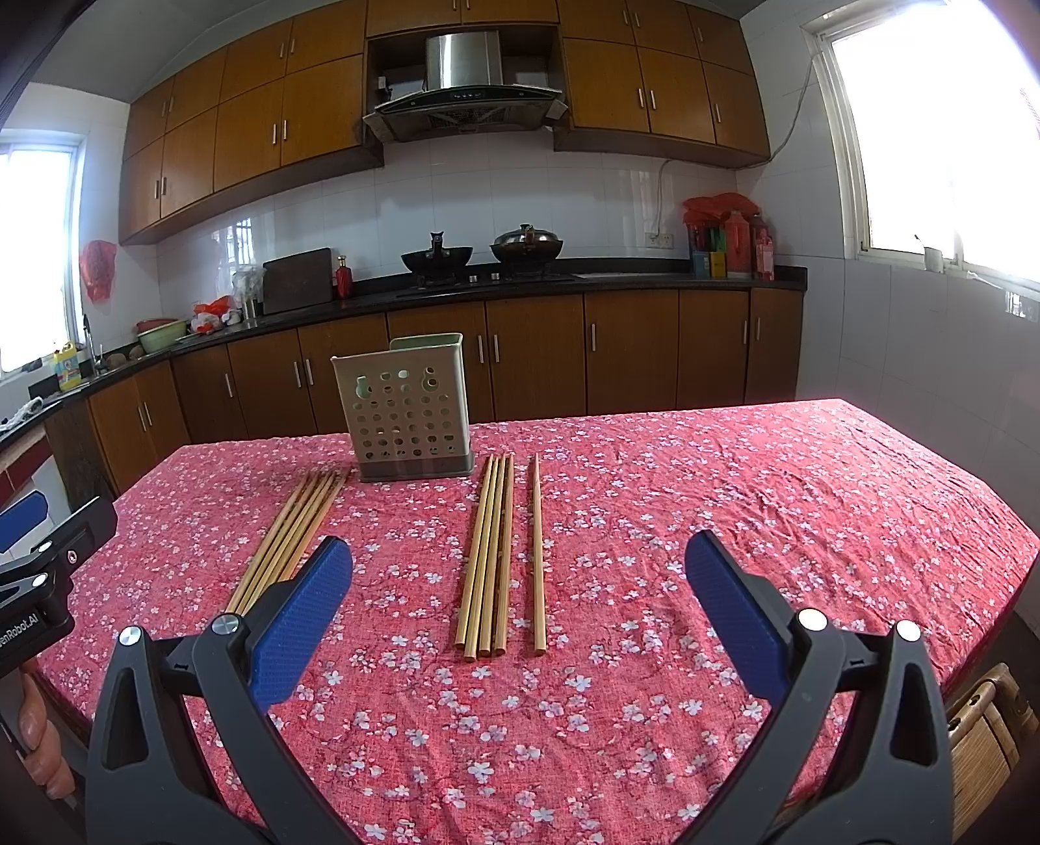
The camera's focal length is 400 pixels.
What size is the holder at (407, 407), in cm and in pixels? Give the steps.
Physical size: about 15.6 cm
Edge pixels: (395, 338), (408, 480)
Size in pixels = sqrt((408 - 395)^2 + (480 - 338)^2) = 143 px
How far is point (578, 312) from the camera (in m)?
1.495
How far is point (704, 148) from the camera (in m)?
1.511
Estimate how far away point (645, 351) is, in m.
1.579
